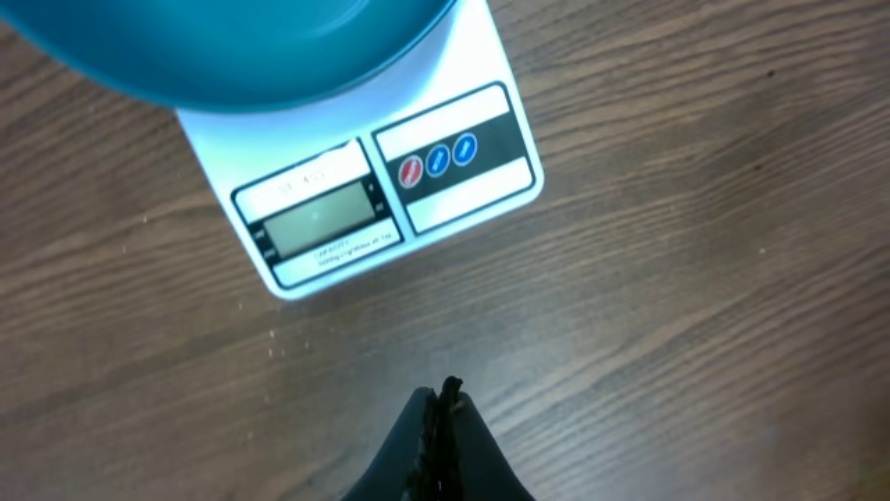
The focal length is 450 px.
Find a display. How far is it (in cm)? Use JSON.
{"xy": [338, 213], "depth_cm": 22.1}
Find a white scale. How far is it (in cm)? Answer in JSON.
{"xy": [353, 176], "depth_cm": 21.7}
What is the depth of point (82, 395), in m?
0.244
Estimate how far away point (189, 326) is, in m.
0.243
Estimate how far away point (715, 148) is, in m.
0.251
